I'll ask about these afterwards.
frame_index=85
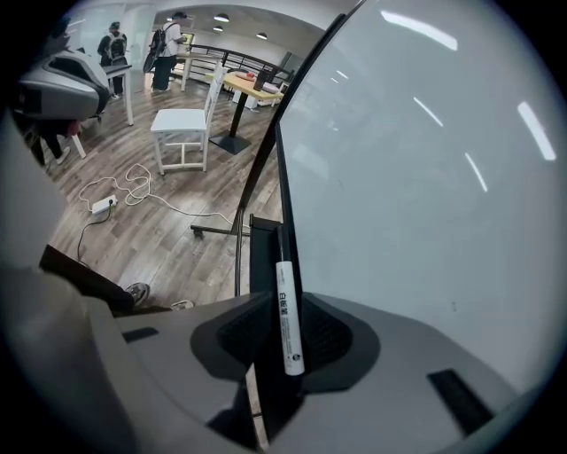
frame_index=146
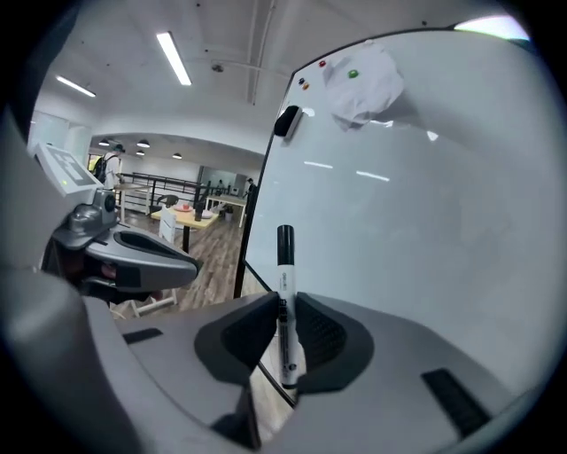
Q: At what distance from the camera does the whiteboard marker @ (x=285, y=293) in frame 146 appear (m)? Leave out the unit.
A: 0.112
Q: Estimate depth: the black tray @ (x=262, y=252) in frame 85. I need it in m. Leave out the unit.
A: 0.132
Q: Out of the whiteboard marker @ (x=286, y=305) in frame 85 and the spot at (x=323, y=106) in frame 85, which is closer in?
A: whiteboard marker @ (x=286, y=305) in frame 85
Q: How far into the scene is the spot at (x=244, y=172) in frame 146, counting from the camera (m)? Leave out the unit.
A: 4.045
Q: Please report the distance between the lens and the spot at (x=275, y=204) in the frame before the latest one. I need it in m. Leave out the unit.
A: 1.315
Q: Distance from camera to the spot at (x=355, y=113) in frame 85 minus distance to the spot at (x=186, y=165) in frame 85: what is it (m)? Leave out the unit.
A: -0.860
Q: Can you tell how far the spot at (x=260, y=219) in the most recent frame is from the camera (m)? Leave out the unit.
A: 0.492
